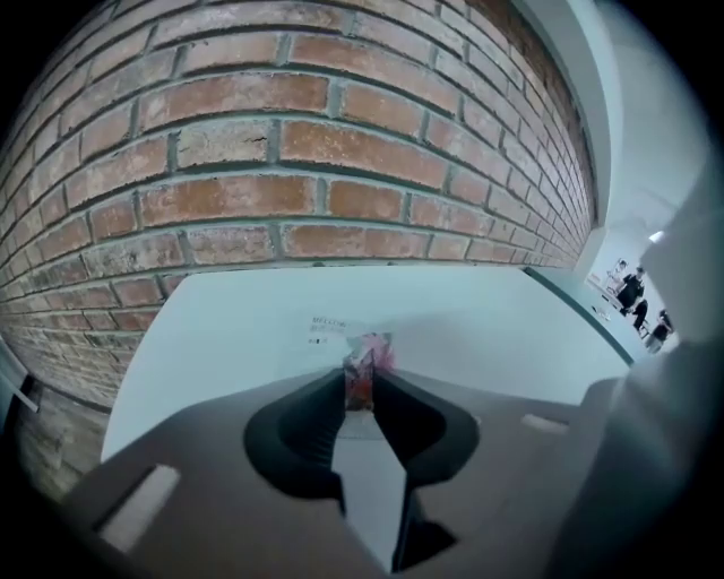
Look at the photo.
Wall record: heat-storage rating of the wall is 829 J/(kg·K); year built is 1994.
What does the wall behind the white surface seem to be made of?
It seems to be made of reddish bricks with grey mortar between them.
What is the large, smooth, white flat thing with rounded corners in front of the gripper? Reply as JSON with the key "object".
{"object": "tabletop"}
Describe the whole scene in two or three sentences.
A dark gripper reaches over a white surface and has a small item with pink on it at its tips. A wall of reddish bricks rises behind the surface. Off to the right, the view opens onto a bright white room with some dark figures in the distance.
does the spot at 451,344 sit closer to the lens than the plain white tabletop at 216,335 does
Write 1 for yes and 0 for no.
0
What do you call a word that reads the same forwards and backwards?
A palindrome
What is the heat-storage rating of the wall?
The wall's heat-storage rating is 829 J/(kg·K).
